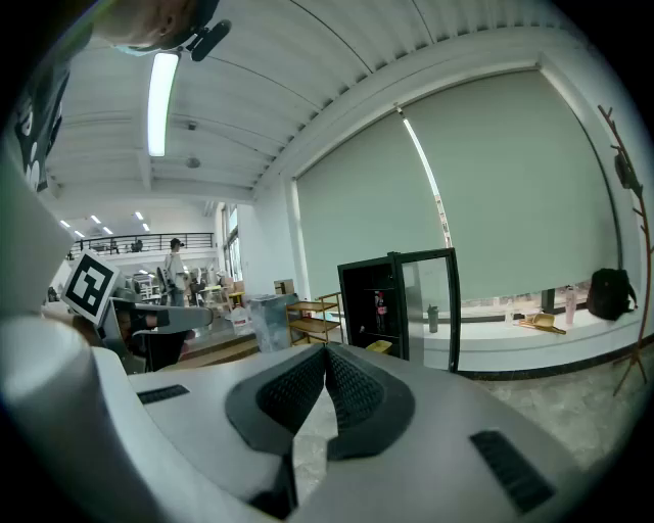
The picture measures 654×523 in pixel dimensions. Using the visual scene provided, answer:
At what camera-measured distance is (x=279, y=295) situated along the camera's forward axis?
1963mm

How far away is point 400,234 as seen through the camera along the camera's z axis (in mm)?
1349

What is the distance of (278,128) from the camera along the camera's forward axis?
1585 mm

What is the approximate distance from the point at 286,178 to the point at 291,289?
1757 mm

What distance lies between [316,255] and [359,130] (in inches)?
66.76

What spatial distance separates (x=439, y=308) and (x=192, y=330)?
99.6 cm

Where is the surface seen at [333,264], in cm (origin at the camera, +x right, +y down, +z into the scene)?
(7.6, -1.1, 190.7)

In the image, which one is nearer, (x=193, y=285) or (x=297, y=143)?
(x=297, y=143)

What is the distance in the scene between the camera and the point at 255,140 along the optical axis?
167.7 cm

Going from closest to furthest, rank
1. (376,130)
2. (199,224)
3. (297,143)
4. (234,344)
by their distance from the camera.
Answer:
(376,130), (297,143), (234,344), (199,224)

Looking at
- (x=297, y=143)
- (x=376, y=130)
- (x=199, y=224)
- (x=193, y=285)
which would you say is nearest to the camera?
(x=376, y=130)

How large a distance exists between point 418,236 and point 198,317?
149.2cm

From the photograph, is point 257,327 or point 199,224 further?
point 199,224

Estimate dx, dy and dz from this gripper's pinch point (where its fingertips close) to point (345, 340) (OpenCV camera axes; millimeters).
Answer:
(211, 790, 1499)

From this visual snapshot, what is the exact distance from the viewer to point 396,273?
62.9 cm

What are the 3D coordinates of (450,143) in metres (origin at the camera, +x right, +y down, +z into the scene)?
(1.071, -1.063, 0.918)

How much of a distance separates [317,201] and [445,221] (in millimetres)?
1542

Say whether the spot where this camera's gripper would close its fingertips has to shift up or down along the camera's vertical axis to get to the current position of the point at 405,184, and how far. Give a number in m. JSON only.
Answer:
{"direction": "up", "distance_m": 0.810}

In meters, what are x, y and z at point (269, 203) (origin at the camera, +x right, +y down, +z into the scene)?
(-1.025, -1.078, 2.506)

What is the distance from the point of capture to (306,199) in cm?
215.8

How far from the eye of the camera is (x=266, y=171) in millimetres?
2372

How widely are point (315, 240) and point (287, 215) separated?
579 millimetres

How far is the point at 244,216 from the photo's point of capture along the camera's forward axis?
3.314 meters

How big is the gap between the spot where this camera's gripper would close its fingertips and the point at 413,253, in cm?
67.4

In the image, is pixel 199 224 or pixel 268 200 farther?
pixel 199 224

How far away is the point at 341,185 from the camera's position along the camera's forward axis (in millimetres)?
1724

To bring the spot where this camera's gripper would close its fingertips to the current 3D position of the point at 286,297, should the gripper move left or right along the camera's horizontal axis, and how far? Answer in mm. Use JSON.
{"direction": "left", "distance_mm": 521}
